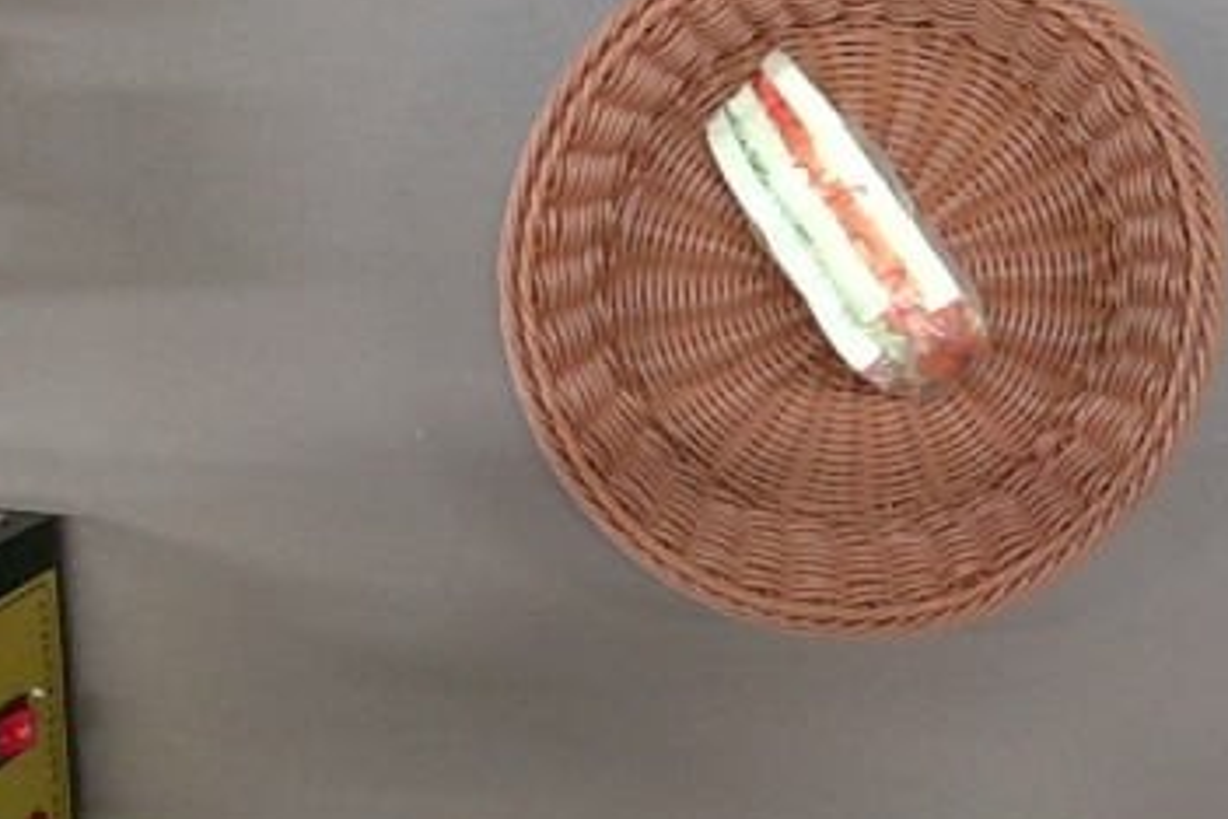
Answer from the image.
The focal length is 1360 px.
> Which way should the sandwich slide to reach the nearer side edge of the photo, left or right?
Right.
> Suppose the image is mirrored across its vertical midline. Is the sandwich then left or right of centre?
Left.
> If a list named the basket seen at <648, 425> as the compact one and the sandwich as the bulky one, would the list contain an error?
Yes.
